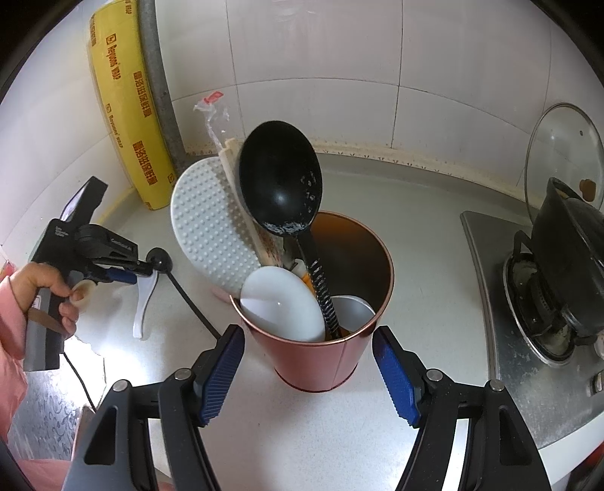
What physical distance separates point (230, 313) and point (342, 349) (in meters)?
0.184

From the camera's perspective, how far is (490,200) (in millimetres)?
375

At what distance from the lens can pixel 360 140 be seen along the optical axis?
1.372ft

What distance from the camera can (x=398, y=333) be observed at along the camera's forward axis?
0.244 meters

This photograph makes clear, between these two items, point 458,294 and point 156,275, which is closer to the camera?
point 458,294

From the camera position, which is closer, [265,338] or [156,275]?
[265,338]

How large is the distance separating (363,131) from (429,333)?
0.381 m

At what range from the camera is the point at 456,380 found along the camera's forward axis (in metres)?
0.201

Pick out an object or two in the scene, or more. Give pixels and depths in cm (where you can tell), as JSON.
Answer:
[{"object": "yellow cling-wrap box", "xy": [125, 113]}, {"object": "glass lid", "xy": [563, 151]}, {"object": "black ladle", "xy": [279, 177]}, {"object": "black pot", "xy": [566, 257]}, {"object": "white rice paddle", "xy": [211, 226]}, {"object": "copper-red utensil holder", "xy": [321, 362], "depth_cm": 13.9}]

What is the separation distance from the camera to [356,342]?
12.9 cm

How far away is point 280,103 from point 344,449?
1.781 feet

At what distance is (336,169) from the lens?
0.444m

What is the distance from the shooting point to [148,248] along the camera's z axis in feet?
1.154

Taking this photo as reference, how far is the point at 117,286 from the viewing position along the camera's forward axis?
0.304 m

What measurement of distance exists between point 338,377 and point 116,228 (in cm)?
49.2

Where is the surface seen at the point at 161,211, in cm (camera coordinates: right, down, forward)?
(-30.4, -11.0, 41.3)

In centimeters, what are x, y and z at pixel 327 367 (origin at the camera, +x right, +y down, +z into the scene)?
(1.5, 7.0, 14.8)

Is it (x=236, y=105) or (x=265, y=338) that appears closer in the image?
(x=265, y=338)
